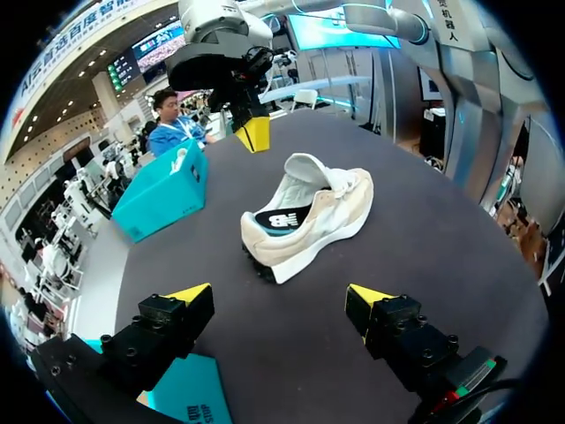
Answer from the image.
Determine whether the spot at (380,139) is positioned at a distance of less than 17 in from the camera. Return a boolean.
false
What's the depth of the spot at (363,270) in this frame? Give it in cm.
27.1 cm.
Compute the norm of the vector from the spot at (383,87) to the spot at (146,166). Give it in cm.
Just about 209.4 cm.
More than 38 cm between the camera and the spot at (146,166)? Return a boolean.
true
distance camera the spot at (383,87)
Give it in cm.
The depth is 134.7 cm.
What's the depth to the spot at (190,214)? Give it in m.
It's roughly 0.517 m from the lens.
